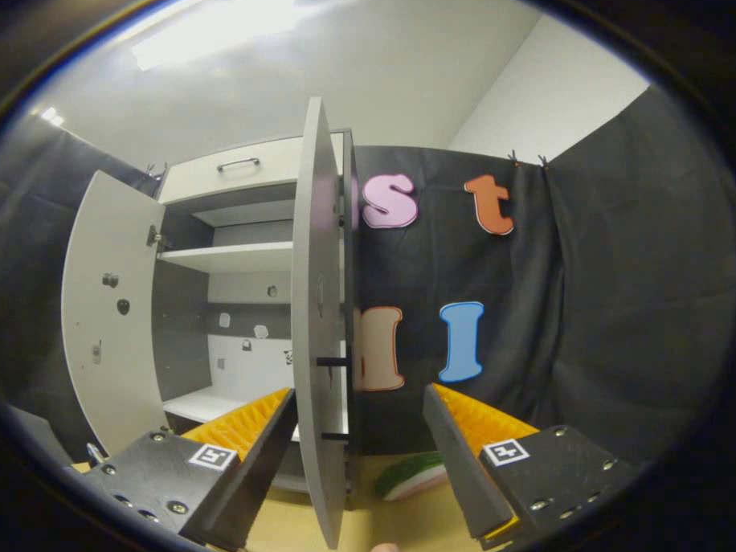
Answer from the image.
Operator: Which of the spot at pixel <524, 298> and the spot at pixel <431, 114> is the camera farther from? Use a full sentence.
Robot: When the spot at pixel <524, 298> and the spot at pixel <431, 114> are compared by camera distance, the farther is the spot at pixel <431, 114>.
Operator: The spot at pixel <486, 263> is how far from the camera? Use a full sentence.
Robot: The spot at pixel <486, 263> lies at roughly 80 centimetres from the camera.
Operator: Estimate the real-world distance between the spot at pixel <524, 298> and the spot at pixel <515, 156>. Use a full sentence.
Robot: Measured in 3D, the distance from the spot at pixel <524, 298> to the spot at pixel <515, 156> is 81 centimetres.
Operator: Tell me the distance between the camera and the spot at pixel <304, 312>. Use a full sentence.
Robot: The spot at pixel <304, 312> is at a depth of 21 centimetres.
Operator: Range to the spot at pixel <534, 379>? Use a full sentence.
Robot: The distance from the camera to the spot at pixel <534, 379> is 71 centimetres.
Operator: How much distance separates the camera from the spot at pixel <150, 243>? Use a full sentence.
Robot: The camera's distance to the spot at pixel <150, 243> comes out to 46 centimetres.
